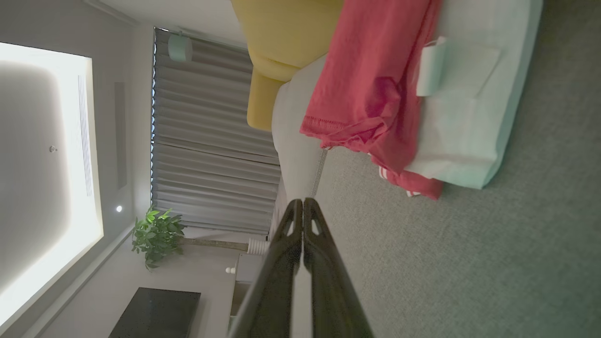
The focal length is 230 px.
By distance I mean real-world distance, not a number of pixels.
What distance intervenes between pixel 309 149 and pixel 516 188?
1.791 ft

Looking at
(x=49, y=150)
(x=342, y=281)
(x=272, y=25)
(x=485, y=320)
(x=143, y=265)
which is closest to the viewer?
(x=342, y=281)

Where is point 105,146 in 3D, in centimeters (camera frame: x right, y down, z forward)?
(-237.3, -50.6, 274.0)

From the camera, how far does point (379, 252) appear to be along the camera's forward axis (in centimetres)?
19.6

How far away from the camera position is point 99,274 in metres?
2.679

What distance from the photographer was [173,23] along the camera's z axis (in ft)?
7.934

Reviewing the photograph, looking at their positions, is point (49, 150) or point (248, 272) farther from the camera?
point (248, 272)

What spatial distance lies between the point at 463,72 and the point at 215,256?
3688mm

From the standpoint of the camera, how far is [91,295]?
2438 mm

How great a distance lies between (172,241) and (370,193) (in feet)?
11.840

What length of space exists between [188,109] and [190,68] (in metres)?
0.544

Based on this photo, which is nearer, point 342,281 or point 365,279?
point 342,281

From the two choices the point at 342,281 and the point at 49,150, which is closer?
the point at 342,281

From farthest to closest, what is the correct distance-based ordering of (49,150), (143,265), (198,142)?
1. (198,142)
2. (143,265)
3. (49,150)

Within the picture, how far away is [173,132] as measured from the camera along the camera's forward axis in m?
3.381

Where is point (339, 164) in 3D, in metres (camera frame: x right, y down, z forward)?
(0.053, -0.033, 0.322)

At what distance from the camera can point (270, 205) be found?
4.060 metres

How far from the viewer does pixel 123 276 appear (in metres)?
2.751

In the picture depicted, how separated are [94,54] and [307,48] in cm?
271.9

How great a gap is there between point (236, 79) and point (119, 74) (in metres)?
1.406

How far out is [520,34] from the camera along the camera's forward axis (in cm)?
9.7

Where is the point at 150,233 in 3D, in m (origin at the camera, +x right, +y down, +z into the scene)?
(-1.987, 0.600, 3.009)

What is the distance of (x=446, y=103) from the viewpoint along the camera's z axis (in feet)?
0.419
